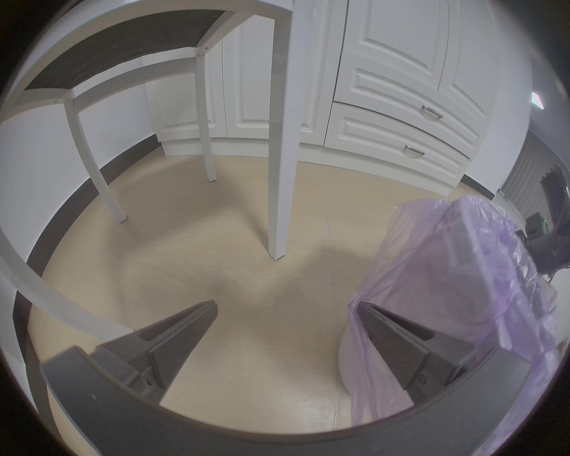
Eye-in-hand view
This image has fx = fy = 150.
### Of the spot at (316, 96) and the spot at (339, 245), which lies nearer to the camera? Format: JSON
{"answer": "spot at (339, 245)"}

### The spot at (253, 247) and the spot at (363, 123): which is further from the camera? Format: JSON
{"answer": "spot at (363, 123)"}

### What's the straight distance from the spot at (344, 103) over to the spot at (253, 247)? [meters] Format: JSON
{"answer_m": 0.565}

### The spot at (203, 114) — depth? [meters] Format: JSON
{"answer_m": 0.326}

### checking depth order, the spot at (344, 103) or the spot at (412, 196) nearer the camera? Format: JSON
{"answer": "spot at (344, 103)"}

